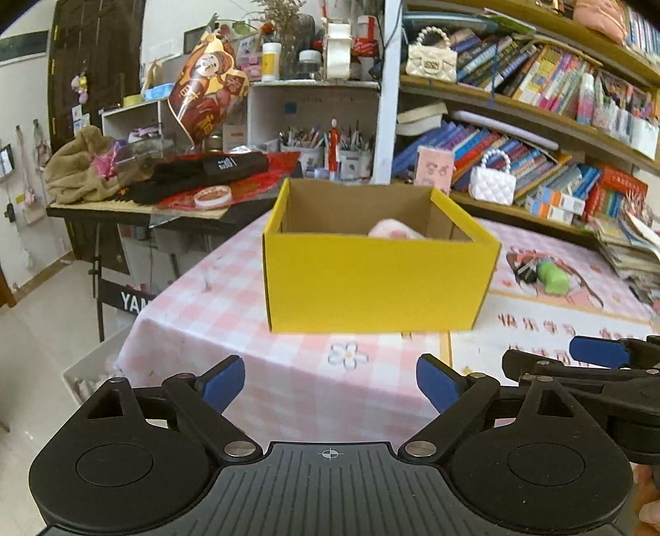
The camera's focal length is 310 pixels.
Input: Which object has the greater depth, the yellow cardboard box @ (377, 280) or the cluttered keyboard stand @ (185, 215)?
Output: The cluttered keyboard stand.
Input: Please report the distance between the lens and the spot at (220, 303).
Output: Around 368 millimetres.
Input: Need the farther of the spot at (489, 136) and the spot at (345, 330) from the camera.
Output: The spot at (489, 136).
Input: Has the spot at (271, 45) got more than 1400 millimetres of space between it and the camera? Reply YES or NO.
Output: NO.
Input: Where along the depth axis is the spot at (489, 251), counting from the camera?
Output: Around 286 millimetres.
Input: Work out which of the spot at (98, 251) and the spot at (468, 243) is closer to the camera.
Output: The spot at (468, 243).
